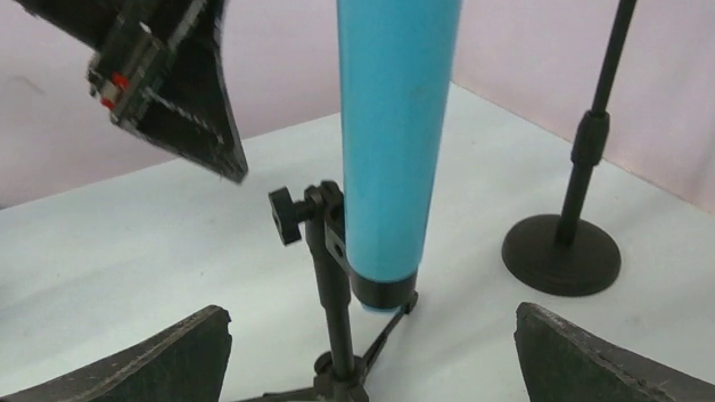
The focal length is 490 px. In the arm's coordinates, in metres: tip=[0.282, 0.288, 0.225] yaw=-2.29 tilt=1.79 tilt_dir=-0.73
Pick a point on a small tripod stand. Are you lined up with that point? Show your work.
Small tripod stand: at (337, 390)
Where the gripper would land if lowered vertically: below the image
Gap right in the image: about -0.031 m
Gap up in the image: about 0.102 m
Image right, in the arm's axes = (cos(yaw), sin(yaw)) = (cos(-2.29), sin(-2.29)) = (-0.659, -0.752)
Image up, in the arm's axes = (-sin(yaw), cos(yaw)) = (0.752, -0.659)
Move = gap right * image right + gap up * image up = -0.031 * (-0.659, -0.752) + 0.102 * (0.752, -0.659) = (0.097, -0.044) m
Goal = tip + move = (0.282, 0.288) + (0.097, -0.044) = (0.379, 0.244) m
Length of the move = sqrt(0.097^2 + (-0.044)^2) = 0.107 m
Lined up (within 0.02 m)? 0.107 >= 0.02, so no
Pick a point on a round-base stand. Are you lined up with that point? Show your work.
Round-base stand: at (568, 270)
Where the gripper would land if lowered vertically: below the image
Gap right in the image: about 0.172 m
Gap up in the image: about 0.239 m
Image right, in the arm's axes = (cos(yaw), sin(yaw)) = (cos(-2.29), sin(-2.29)) = (-0.659, -0.752)
Image up, in the arm's axes = (-sin(yaw), cos(yaw)) = (0.752, -0.659)
Move = gap right * image right + gap up * image up = 0.172 * (-0.659, -0.752) + 0.239 * (0.752, -0.659) = (0.066, -0.287) m
Goal = tip + move = (0.282, 0.288) + (0.066, -0.287) = (0.348, 0.001) m
Length of the move = sqrt(0.066^2 + (-0.287)^2) = 0.294 m
Lined up (within 0.02 m)? 0.294 >= 0.02, so no
